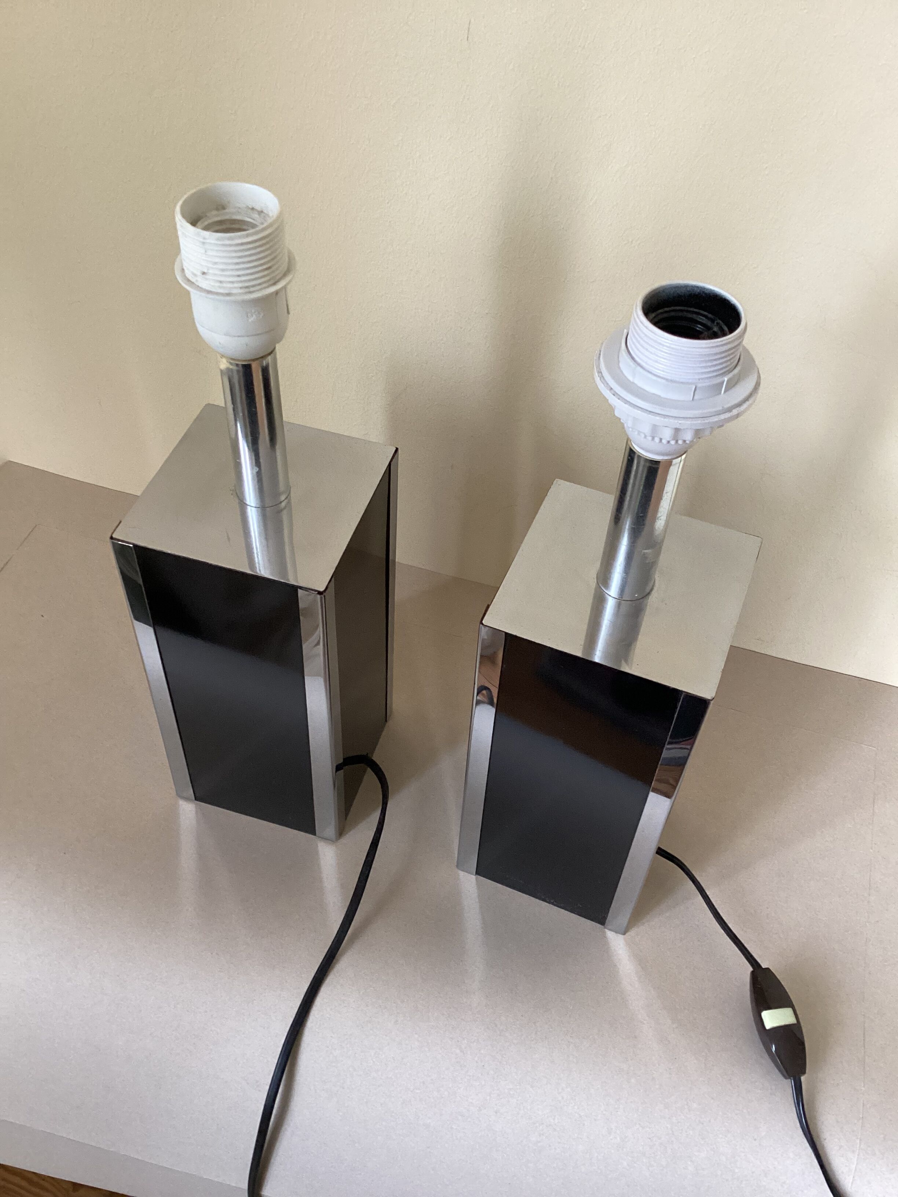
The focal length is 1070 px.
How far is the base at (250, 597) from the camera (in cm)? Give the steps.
Edge pixels: (291, 422), (280, 825)
Physical size ~ 21.9 cm
Size in the image = sqrt((291 - 280)**2 + (825 - 422)**2) = 403 px
Distance = focal length * physical size / size in the image = 1070 * 21.9 / 403 = 58.1 cm
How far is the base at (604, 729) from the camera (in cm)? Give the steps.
Edge pixels: (675, 516), (533, 897)
Physical size ~ 21.2 cm
Size in the image = sqrt((675 - 533)**2 + (897 - 516)**2) = 407 px
Distance = focal length * physical size / size in the image = 1070 * 21.2 / 407 = 55.7 cm
